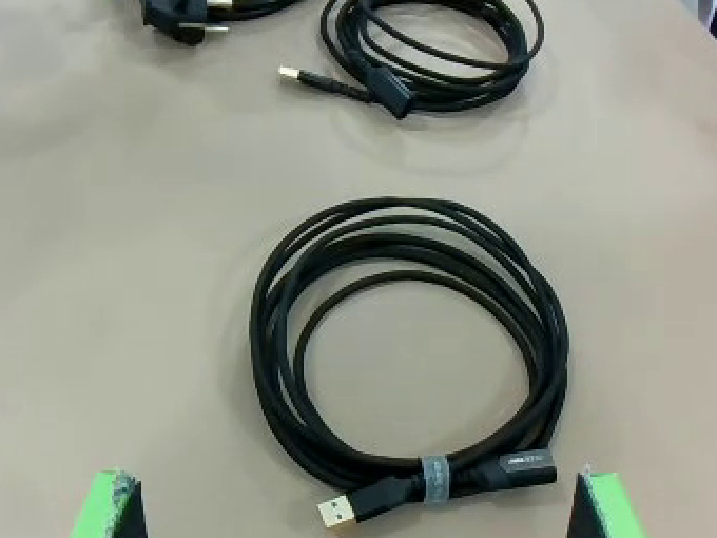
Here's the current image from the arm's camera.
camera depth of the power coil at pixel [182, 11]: 46 cm
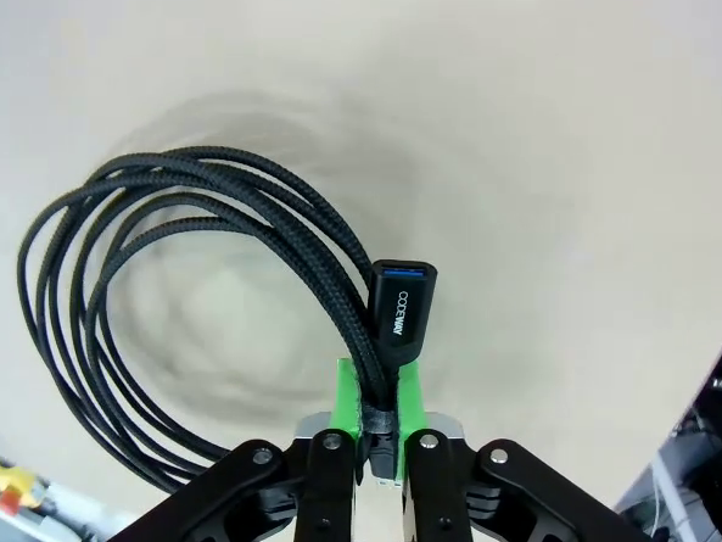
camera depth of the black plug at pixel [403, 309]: 13 cm
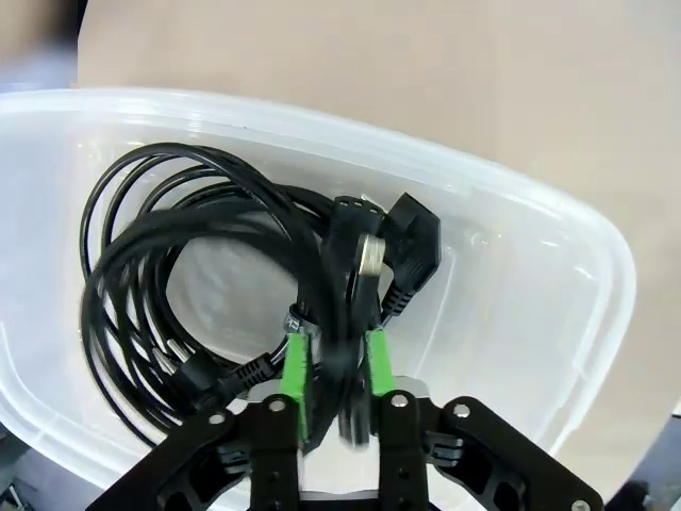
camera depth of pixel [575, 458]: 29 cm
